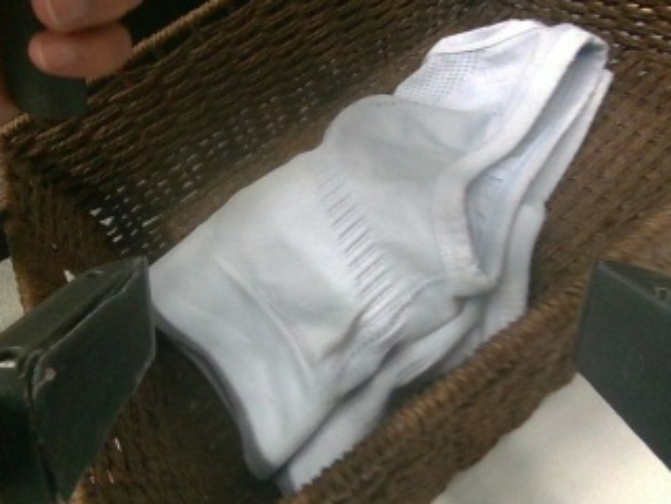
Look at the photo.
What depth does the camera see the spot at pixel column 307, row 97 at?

approx. 346 millimeters

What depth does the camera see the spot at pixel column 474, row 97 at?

approx. 296 millimeters

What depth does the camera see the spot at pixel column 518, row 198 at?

approx. 235 millimeters

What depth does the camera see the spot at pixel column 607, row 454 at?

approx. 203 millimeters

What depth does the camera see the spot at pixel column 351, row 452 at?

approx. 114 millimeters

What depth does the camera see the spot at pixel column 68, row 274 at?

approx. 223 millimeters

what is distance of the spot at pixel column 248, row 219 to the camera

approx. 228 millimeters

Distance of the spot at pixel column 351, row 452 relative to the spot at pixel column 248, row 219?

approx. 140 millimeters

